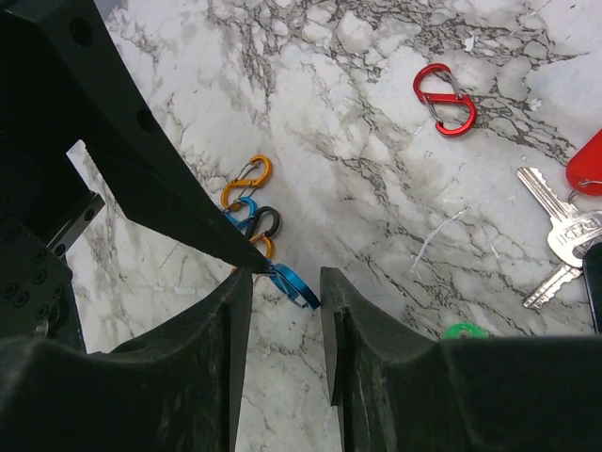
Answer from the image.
Q1. If a spotlight sweeping sideways lit the red-tagged key near (584, 169) first and then the red clip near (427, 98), which way was it moving, left or right?
A1. left

Q2. If this photo were printed and then turned round through a half circle, which side would the red clip be on, right or left?
A2. left

Q3. If you pan a magnifier upward starting at the photo's bottom edge, which of the red-tagged key near (584, 169) or the red clip does it pass over first?
A3. the red-tagged key

